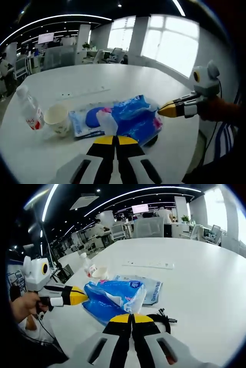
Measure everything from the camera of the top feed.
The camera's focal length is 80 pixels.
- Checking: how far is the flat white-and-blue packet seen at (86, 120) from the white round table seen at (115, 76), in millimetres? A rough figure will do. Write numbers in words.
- four hundred thirty-five millimetres
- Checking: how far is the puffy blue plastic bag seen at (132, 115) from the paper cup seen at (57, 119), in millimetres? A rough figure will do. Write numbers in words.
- one hundred eighty-five millimetres
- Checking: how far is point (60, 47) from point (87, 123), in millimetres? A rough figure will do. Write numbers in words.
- one thousand seventeen millimetres
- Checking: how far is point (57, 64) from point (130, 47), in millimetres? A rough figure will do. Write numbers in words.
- two thousand eight hundred eighty-five millimetres
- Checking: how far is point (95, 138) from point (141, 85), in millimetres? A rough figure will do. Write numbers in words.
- four hundred fifty-four millimetres
